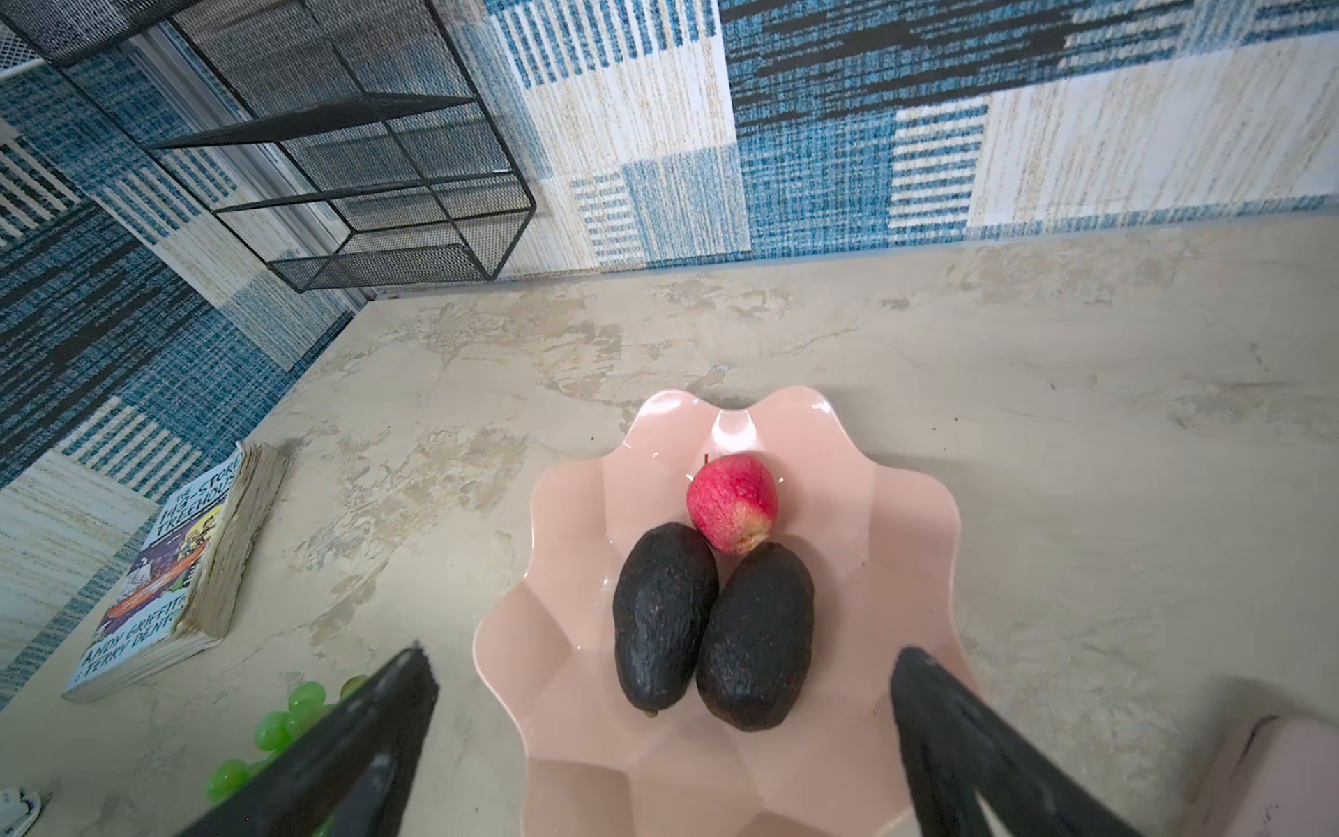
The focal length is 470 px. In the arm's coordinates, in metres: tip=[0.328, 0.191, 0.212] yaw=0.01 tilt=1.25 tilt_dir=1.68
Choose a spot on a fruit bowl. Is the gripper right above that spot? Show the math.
Fruit bowl: pixel (625, 774)
Where the gripper would land: (765, 800)
Gap right in the picture ≈ -0.068 m
Gap up in the picture ≈ 0.013 m
Picture right, in the arm's axes = (cos(yaw), sin(yaw)) = (cos(0.01), sin(0.01)) = (1.000, 0.010)
Picture up, in the arm's axes = (-sin(yaw), cos(yaw)) = (-0.010, 1.000)
Move = gap right · picture right + gap up · picture up = -0.068 · (1.000, 0.010) + 0.013 · (-0.010, 1.000) = (-0.068, 0.012) m
Target = tip + move = (0.328, 0.191) + (-0.068, 0.012) = (0.260, 0.203) m
Distance to move = √((-0.068)² + 0.012²) = 0.069 m
Lined up (within 0.02 m)? 0.069 ≥ 0.02, so no
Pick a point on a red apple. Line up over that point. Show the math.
Red apple: pixel (732, 489)
Where the gripper would land: (765, 800)
Gap right in the picture ≈ 0.007 m (measured parallel to the ground, though from here the point appears left of the landing spot)
Gap up in the picture ≈ 0.129 m
Picture right, in the arm's axes = (cos(yaw), sin(yaw)) = (cos(0.01), sin(0.01)) = (1.000, 0.010)
Picture up, in the arm's axes = (-sin(yaw), cos(yaw)) = (-0.010, 1.000)
Move = gap right · picture right + gap up · picture up = 0.007 · (1.000, 0.010) + 0.129 · (-0.010, 1.000) = (0.006, 0.129) m
Target = tip + move = (0.328, 0.191) + (0.006, 0.129) = (0.334, 0.320) m
Distance to move = √(0.006² + 0.129²) = 0.129 m
Lined up to begin with (within 0.02 m)? 0.129 ≥ 0.02, so no
